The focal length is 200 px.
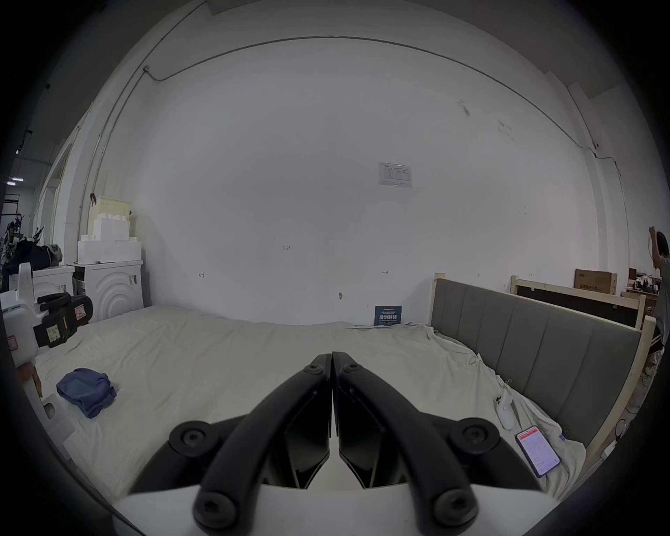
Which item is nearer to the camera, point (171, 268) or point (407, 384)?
point (407, 384)

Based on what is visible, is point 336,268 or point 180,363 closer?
point 180,363

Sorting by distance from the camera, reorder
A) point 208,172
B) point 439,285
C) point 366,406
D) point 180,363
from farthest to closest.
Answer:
point 208,172 > point 439,285 > point 180,363 > point 366,406

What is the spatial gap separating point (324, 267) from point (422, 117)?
53.54 inches

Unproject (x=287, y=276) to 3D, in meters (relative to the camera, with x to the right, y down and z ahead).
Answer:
(-0.296, 0.051, 1.192)

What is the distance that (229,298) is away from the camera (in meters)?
1.19

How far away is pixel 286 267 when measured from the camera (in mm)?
1189

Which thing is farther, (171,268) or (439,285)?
(171,268)

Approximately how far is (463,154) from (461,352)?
4.592 feet

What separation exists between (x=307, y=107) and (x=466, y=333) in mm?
1682

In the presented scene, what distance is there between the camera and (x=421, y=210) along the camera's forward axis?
3.878ft

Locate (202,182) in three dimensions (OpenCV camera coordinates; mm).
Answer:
(-958, -618, 1135)

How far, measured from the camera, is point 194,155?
1.11 m

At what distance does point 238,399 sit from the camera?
44.4 cm

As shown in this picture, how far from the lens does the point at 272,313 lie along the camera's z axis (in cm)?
120.1

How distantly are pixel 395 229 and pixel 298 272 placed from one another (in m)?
0.65

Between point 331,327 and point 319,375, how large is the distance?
108.5 centimetres

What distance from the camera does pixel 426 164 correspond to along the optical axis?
1159 millimetres

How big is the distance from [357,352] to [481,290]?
0.59 meters

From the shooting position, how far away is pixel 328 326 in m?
1.14

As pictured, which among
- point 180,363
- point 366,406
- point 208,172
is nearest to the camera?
point 366,406

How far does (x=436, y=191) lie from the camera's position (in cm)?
117.3

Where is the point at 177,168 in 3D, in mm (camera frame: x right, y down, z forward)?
(-1267, -803, 1115)
